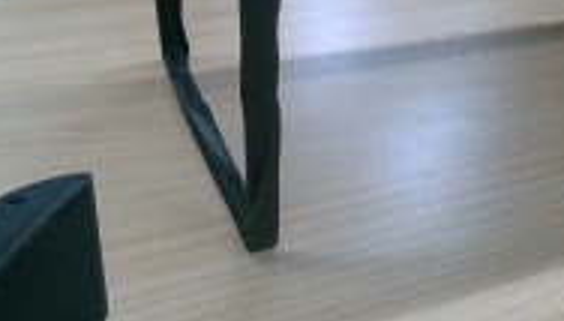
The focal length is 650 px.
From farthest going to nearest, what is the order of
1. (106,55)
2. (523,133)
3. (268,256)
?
(106,55), (523,133), (268,256)

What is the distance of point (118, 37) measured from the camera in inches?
18.17

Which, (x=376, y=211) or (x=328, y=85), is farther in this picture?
(x=328, y=85)

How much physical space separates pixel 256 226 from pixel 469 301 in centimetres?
8.7

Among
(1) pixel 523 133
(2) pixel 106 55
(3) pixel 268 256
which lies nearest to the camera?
(3) pixel 268 256

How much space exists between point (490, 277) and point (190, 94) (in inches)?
7.99

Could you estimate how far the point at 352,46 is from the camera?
443 mm

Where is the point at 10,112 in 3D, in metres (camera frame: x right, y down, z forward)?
(-0.150, -0.027, 0.374)

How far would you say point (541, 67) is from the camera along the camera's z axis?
0.412 meters

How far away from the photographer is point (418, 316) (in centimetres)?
23.2

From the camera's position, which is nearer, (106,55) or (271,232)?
(271,232)

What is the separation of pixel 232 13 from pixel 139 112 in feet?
0.507

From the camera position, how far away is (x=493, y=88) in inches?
15.17

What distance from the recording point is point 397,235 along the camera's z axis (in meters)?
0.271

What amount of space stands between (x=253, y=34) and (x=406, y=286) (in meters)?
0.109

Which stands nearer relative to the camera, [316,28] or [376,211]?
[376,211]

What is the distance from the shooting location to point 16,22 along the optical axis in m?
0.489

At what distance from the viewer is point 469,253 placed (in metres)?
0.260

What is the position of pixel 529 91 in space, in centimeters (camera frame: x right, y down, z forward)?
(15.0, -4.2, 38.2)

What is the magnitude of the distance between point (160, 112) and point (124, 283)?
0.447 feet

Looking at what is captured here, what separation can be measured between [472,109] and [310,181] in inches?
4.62

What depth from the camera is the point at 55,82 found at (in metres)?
0.404

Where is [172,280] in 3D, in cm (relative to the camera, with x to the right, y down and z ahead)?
(-4.1, 4.6, 25.3)
